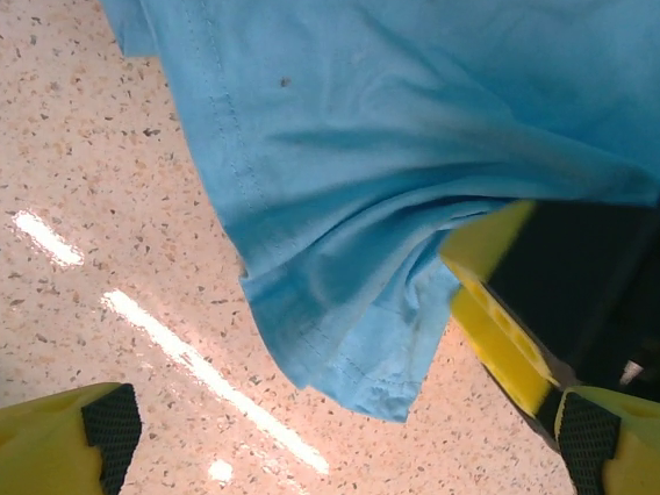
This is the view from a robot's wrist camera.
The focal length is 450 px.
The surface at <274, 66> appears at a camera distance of 18.6 cm.
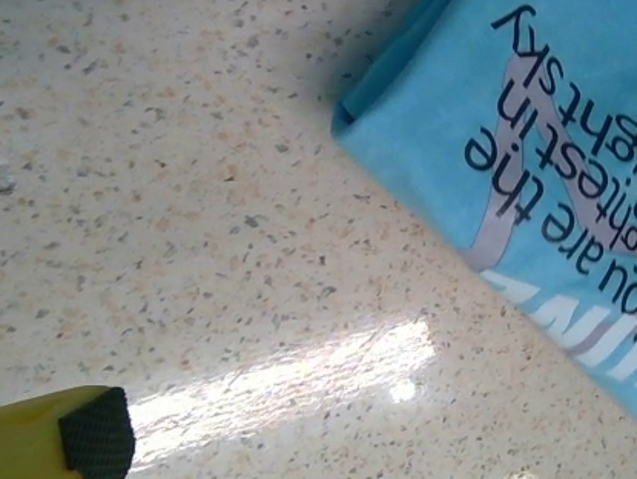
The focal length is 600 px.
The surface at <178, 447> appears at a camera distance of 21.1 cm.
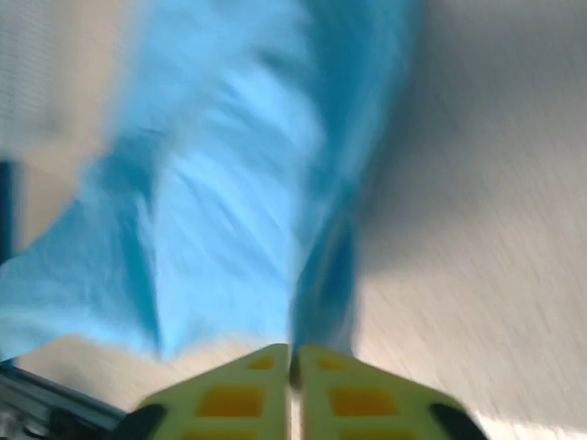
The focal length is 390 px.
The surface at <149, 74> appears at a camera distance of 43.3 cm.
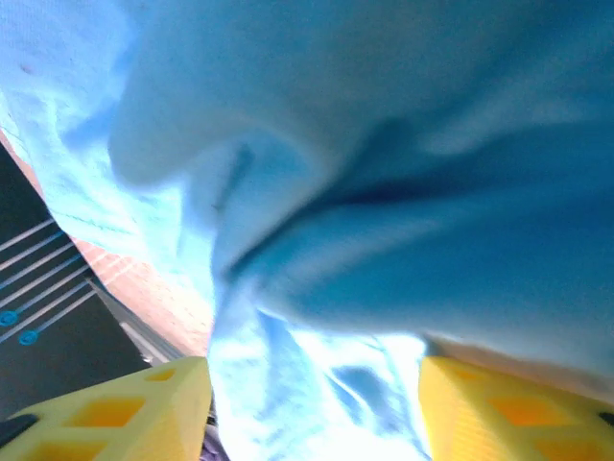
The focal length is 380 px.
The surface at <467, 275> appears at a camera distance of 6.8 cm.
